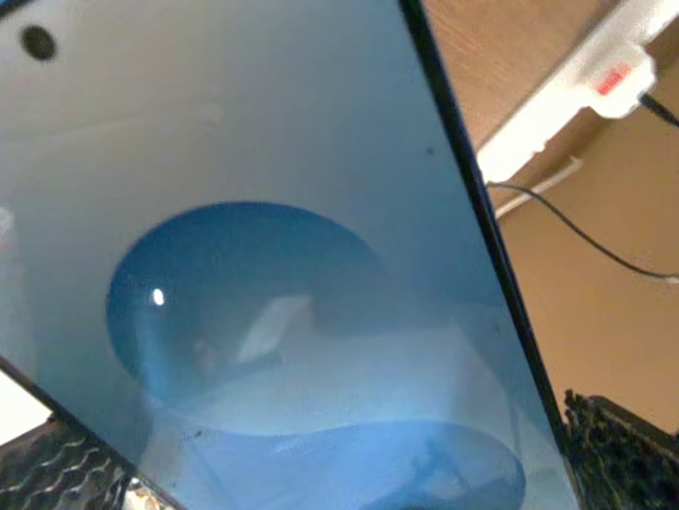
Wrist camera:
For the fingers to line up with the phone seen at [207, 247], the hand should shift 0.021 m left.
